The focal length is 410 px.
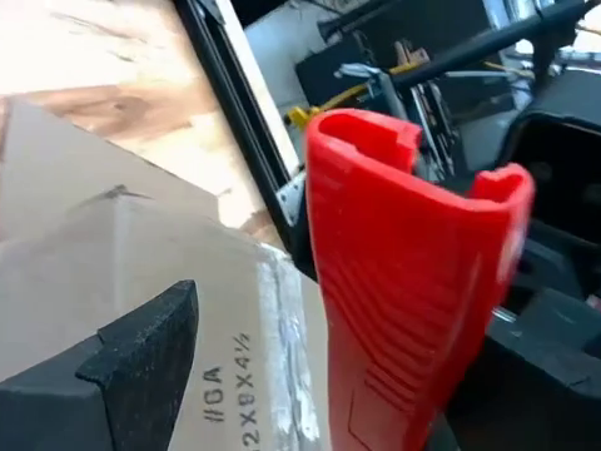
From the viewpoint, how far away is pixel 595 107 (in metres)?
0.140

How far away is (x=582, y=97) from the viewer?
5.64 inches

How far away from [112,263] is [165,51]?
1.114ft

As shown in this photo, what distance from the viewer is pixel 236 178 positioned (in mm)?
476

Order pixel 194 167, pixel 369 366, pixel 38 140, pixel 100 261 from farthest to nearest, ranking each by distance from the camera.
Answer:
1. pixel 194 167
2. pixel 38 140
3. pixel 100 261
4. pixel 369 366

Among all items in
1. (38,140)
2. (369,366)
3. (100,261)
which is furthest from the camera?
(38,140)

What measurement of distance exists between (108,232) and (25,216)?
0.131 meters

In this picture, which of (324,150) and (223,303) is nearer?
(324,150)

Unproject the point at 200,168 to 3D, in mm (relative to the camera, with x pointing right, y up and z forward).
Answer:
(-105, 60, 419)

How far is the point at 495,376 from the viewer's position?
0.075m

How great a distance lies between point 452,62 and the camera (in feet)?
3.423

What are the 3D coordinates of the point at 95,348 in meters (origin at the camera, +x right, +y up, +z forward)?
(-0.035, -0.021, 0.066)

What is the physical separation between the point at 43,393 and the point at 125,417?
2.3 centimetres

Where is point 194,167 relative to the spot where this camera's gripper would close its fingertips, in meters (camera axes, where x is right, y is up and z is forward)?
(-0.110, 0.080, 0.299)

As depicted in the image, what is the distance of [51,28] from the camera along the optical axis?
11.64 inches

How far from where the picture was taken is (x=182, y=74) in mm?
434

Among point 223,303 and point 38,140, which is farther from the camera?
point 38,140

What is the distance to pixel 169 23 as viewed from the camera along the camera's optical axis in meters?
0.438

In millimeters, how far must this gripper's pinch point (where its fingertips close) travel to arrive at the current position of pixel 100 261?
90

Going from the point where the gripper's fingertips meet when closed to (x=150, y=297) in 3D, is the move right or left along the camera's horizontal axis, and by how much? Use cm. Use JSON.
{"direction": "left", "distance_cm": 6.1}

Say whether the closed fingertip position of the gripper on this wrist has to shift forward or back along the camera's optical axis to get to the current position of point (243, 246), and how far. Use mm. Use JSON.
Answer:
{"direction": "forward", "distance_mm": 100}

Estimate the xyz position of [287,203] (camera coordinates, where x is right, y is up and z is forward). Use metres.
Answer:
(-0.019, 0.029, 0.539)

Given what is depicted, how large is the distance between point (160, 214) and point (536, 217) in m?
0.149

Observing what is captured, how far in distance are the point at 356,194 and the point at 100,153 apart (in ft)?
0.971

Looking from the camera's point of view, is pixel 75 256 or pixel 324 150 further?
pixel 75 256

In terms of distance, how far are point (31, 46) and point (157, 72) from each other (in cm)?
13.2

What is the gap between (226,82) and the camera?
490 millimetres
